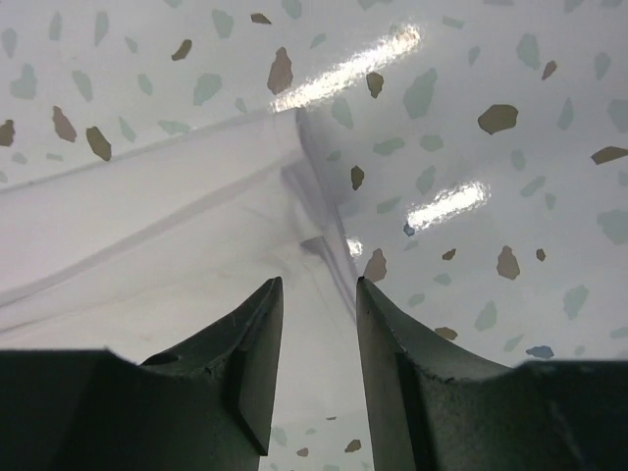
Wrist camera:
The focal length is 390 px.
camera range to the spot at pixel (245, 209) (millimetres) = 227
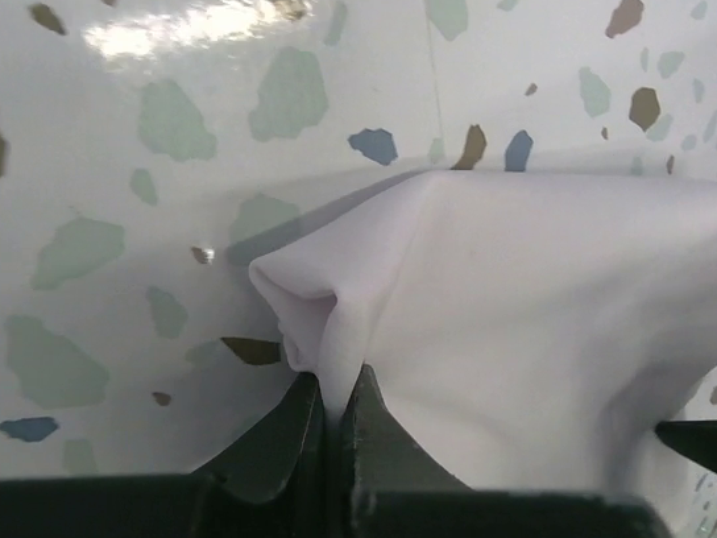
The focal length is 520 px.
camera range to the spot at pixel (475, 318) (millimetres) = 176
